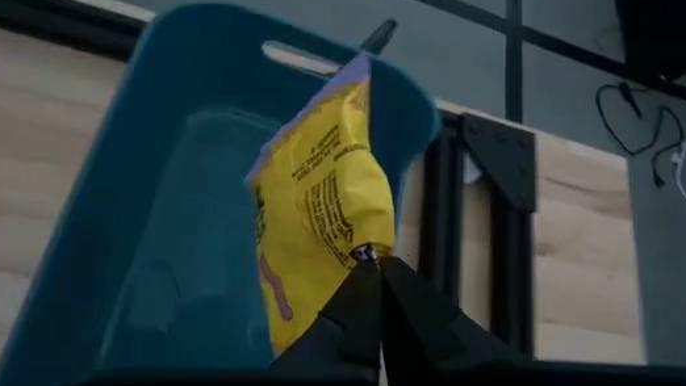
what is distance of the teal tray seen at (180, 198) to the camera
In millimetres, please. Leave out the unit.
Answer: 242
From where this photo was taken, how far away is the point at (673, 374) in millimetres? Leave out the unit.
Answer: 36
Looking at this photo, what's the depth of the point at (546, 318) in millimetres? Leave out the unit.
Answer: 292
